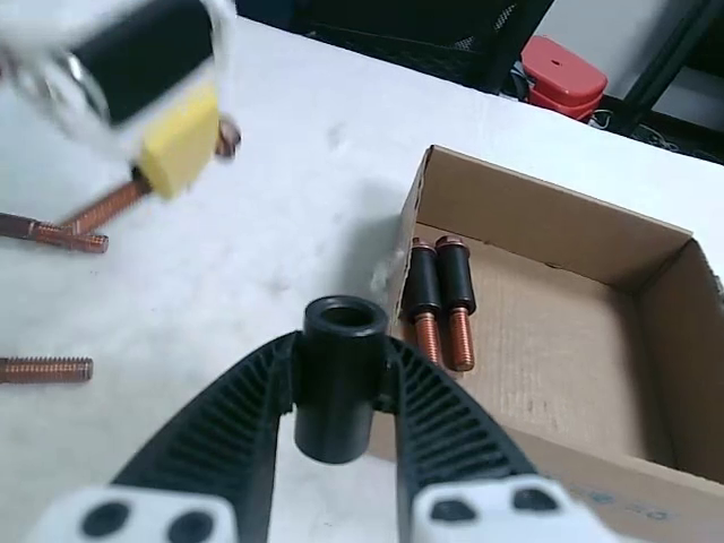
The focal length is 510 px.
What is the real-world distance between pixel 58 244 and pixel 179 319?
65 millimetres

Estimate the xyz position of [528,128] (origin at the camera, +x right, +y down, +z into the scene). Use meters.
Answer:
(0.129, -0.102, 0.388)

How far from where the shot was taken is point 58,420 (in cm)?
18.4

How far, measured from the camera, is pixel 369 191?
11.93 inches

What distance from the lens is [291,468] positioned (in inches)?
7.49

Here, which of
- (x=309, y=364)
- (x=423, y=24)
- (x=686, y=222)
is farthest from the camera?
(x=423, y=24)

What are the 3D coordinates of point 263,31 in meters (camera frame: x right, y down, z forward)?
(-0.073, -0.181, 0.403)

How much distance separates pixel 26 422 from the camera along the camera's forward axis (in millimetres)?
181

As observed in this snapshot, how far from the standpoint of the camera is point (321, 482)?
0.189m

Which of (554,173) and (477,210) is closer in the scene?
(477,210)

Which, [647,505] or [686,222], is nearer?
[647,505]

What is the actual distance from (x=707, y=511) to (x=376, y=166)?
0.762ft

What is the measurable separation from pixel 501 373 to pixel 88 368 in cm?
17.2

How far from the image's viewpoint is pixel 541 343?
0.253 meters

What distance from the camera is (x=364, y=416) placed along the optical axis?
0.124m

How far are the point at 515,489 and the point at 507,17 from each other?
1.524 feet

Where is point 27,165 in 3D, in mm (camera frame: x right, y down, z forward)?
(-167, -50, 262)

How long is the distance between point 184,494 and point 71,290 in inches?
6.71

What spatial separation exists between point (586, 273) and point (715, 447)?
4.29 inches

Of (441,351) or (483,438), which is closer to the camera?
(483,438)

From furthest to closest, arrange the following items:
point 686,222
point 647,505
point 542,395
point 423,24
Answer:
point 423,24 > point 686,222 > point 542,395 > point 647,505

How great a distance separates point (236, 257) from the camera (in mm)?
250

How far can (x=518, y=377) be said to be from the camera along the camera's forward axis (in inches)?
9.33
